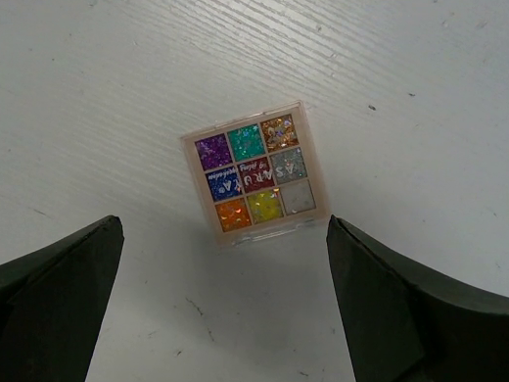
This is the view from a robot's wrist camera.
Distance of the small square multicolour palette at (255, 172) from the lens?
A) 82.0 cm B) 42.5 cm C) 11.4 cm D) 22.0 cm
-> D)
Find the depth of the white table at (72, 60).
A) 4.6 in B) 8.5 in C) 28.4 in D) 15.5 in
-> B)
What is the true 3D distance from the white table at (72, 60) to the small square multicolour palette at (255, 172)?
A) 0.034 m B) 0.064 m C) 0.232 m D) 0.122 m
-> D)
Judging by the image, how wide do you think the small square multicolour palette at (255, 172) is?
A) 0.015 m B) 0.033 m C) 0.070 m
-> C)
